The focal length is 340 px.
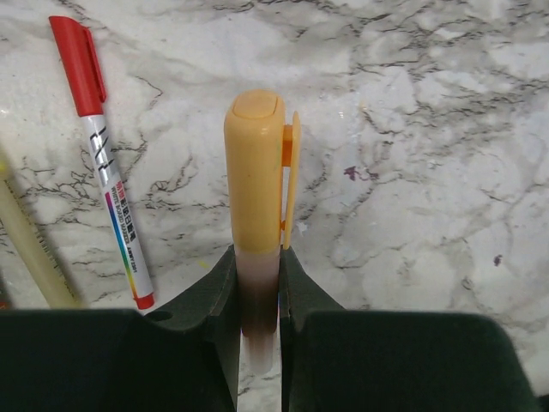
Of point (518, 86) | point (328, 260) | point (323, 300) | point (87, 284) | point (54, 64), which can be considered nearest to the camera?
point (323, 300)

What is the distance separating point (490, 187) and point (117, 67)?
0.258 m

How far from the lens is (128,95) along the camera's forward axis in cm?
16.5

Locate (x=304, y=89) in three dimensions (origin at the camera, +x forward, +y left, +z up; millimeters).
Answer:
(192, -15, 69)

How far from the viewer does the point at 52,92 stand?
0.509ft

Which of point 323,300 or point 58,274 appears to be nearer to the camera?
point 323,300

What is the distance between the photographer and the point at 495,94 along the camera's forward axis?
235 mm

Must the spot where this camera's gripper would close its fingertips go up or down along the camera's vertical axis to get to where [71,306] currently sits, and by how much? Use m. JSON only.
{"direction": "down", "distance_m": 0.030}

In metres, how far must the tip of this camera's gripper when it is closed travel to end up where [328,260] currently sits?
0.079

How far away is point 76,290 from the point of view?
17.3cm

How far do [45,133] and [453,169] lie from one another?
246 mm

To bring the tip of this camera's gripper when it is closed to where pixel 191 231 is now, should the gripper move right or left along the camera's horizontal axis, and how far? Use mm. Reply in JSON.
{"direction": "left", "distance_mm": 41}

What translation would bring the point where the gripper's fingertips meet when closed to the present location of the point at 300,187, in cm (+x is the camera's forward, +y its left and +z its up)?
(5.2, -2.1, 3.2)

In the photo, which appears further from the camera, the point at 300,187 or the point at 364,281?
the point at 364,281

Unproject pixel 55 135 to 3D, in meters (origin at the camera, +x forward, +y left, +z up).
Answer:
(0.158, 0.106, 0.036)

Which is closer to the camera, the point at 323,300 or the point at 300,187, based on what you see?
the point at 323,300

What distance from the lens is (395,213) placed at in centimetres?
22.6

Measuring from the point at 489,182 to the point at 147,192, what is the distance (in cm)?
23.7

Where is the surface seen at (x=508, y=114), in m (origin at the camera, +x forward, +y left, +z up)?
(0.242, -0.168, 0.070)

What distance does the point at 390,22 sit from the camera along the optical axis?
20.1cm

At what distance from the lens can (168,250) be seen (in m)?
0.184

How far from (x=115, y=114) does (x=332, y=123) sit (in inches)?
4.67

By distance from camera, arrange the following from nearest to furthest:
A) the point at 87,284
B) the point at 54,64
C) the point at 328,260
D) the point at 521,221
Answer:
the point at 54,64 < the point at 87,284 < the point at 328,260 < the point at 521,221

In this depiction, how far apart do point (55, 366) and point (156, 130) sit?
15.7cm

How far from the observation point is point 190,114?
17.6 centimetres

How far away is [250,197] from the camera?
8.7cm

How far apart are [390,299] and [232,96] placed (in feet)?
0.566
